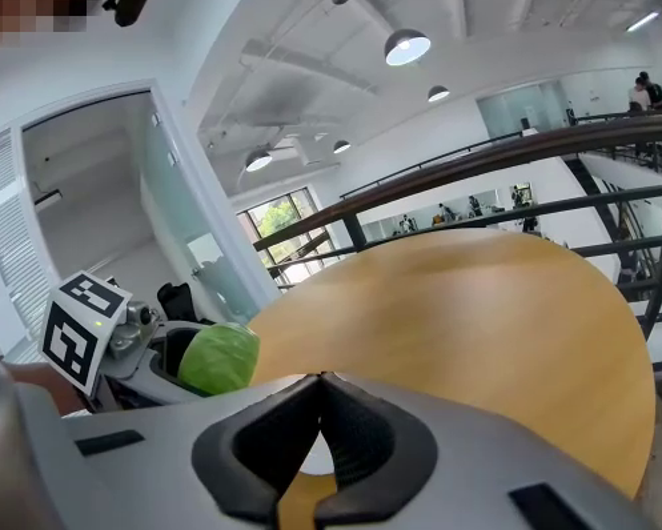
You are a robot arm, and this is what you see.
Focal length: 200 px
The surface at (207, 181) — depth, in metres? No need to be exact. Number only. -> 1.1
Need depth of the surface at (408, 378) from the camera. (in metres) No need to be exact. Number only. -> 0.3
Is the surface at (215, 288) nearer to the camera than the surface at (249, 145), or the other way round? -> surface at (215, 288)
By how much does the camera's distance to the surface at (251, 188) exceed its distance to the surface at (249, 249), in metres? No need to be exact. Number only. -> 3.1
Given 2 m, is the surface at (161, 281) nearer the camera than that? -> no
How far are the surface at (408, 378) and the surface at (249, 249) from each other, in metres? No need to be exact. Number only. -> 1.3
